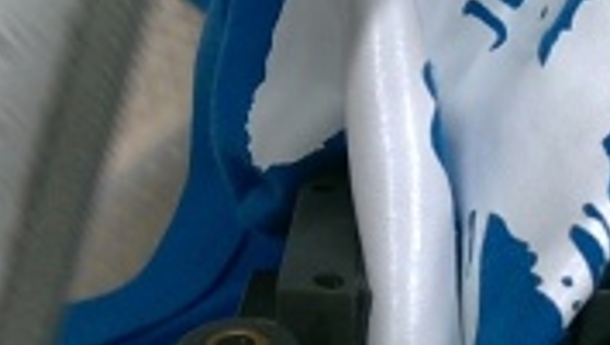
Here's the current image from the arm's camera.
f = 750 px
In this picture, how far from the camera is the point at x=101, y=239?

16.0 cm

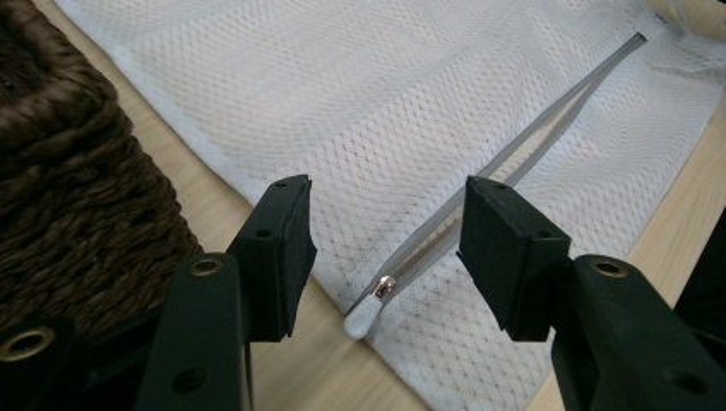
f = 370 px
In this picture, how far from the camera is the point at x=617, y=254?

20.6 cm

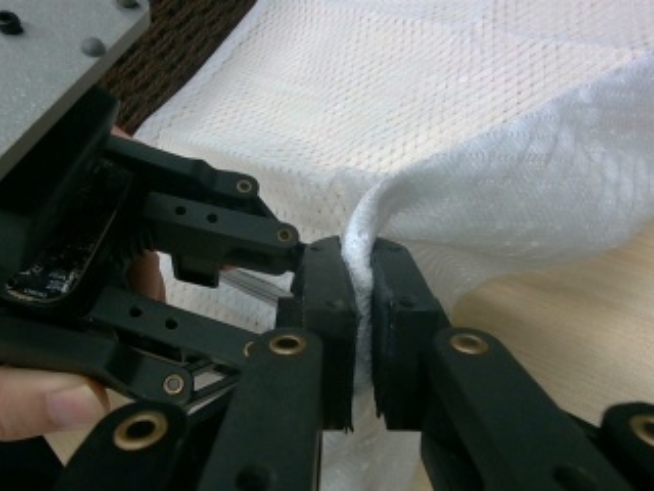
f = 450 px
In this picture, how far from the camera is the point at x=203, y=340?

12.9 cm

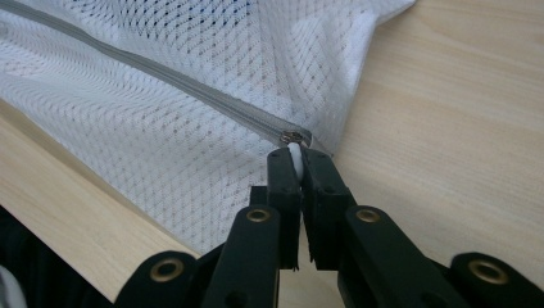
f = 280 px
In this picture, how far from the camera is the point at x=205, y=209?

16.0 cm

